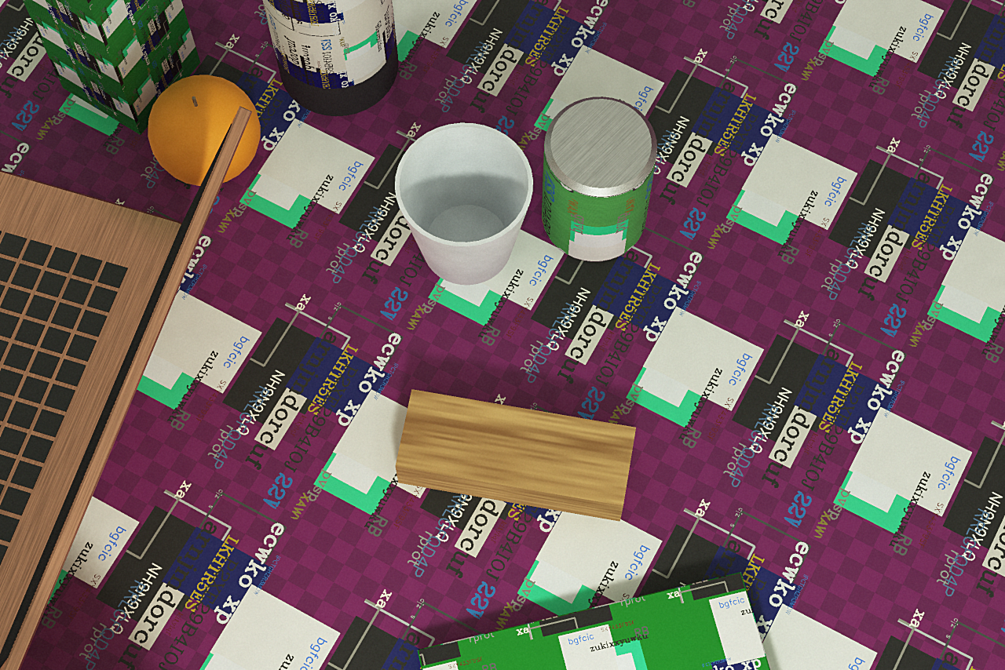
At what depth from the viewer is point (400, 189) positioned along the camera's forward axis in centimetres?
117.7

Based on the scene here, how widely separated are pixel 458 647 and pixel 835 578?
0.828ft

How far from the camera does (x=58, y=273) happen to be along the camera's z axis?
1242mm

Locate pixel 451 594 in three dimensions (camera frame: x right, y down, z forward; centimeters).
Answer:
(-3.4, 16.9, 116.8)

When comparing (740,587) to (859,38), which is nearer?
(740,587)

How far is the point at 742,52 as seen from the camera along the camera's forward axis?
132.1 centimetres

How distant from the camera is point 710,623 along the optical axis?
113.6 centimetres

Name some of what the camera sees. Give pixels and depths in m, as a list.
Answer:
- cup [464, 199]: 1.265 m
- can [597, 178]: 1.159 m

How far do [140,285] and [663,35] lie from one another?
42.5 cm

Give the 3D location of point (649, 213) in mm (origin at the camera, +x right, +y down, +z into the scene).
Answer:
(105, -86, 1271)

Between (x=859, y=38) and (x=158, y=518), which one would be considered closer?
(x=158, y=518)

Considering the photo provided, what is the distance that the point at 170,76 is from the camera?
128.8cm

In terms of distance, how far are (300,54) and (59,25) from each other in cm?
16.2

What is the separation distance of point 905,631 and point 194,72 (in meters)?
0.641

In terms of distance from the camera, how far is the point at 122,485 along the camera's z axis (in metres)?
1.197

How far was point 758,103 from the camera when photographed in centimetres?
130.5

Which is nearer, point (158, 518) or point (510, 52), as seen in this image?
point (158, 518)

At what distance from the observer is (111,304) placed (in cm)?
123.2
